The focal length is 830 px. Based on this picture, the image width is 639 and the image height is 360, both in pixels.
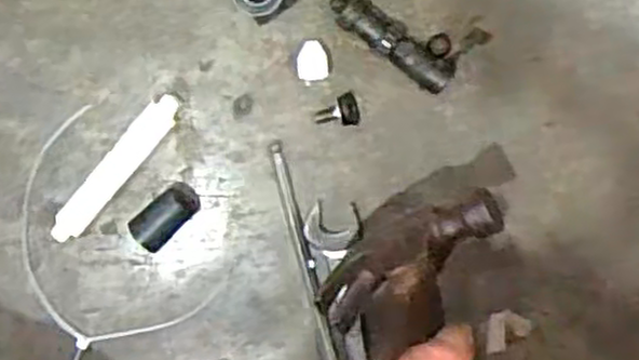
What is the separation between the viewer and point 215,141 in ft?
1.744

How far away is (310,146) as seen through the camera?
1.728 ft

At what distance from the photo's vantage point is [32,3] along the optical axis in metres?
0.529

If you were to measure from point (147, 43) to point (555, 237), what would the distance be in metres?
0.286

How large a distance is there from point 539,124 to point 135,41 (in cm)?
26.1

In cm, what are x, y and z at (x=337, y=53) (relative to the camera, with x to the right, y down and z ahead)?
(1.1, -7.9, 51.8)

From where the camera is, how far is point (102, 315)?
0.533m

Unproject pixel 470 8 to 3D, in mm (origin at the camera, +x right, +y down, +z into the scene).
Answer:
(93, -106, 516)

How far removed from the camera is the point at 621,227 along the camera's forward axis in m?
0.526

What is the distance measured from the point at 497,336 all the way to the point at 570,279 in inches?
2.29

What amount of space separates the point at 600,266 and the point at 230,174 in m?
0.238

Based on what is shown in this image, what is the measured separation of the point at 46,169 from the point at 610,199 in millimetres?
361

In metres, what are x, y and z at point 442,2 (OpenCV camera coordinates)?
(0.076, -0.110, 0.517)

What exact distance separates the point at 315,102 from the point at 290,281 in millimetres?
117

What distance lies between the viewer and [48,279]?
1.773 feet

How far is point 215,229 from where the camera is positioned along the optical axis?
0.535 m

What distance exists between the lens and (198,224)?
535 millimetres

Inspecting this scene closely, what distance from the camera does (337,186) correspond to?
528 millimetres
